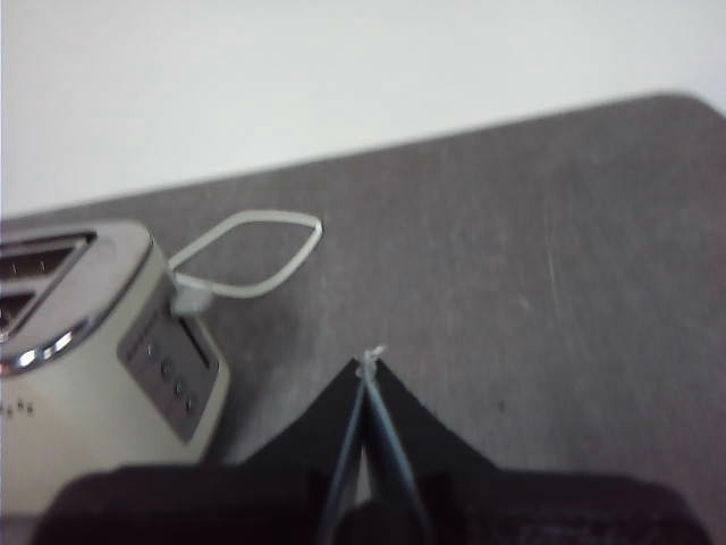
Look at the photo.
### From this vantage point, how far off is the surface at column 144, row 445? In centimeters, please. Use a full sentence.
The surface at column 144, row 445 sits 34.3 centimetres from the camera.

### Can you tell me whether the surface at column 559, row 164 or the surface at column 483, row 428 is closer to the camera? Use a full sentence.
Of the surface at column 559, row 164 and the surface at column 483, row 428, nearest the camera position is the surface at column 483, row 428.

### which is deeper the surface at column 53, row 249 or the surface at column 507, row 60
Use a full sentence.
As for the surface at column 53, row 249 and the surface at column 507, row 60, the farther away is the surface at column 507, row 60.

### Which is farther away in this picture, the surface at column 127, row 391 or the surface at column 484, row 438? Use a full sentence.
When the surface at column 127, row 391 and the surface at column 484, row 438 are compared by camera distance, the farther is the surface at column 484, row 438.

